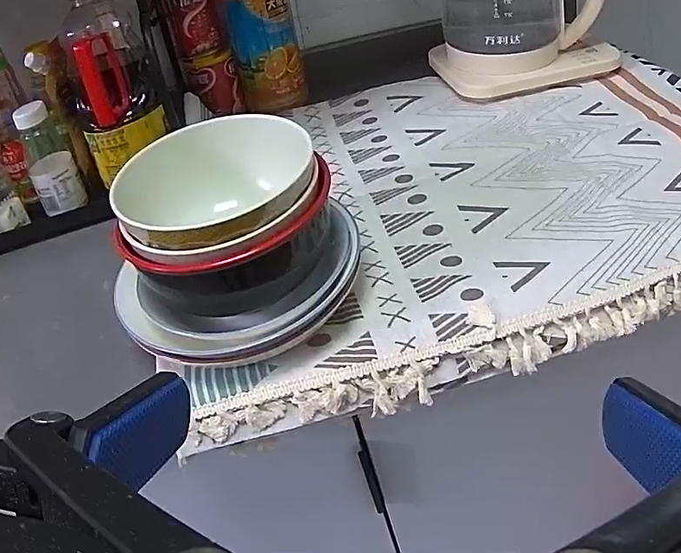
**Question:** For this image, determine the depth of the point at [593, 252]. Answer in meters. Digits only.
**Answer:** 0.487

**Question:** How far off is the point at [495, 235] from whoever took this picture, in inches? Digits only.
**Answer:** 20.7

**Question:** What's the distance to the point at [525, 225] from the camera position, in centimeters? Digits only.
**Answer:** 52.9

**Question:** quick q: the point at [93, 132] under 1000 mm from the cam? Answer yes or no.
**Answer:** Yes.

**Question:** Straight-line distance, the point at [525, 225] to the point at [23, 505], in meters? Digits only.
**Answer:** 0.497

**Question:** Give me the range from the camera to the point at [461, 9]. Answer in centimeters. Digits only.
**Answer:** 67.5

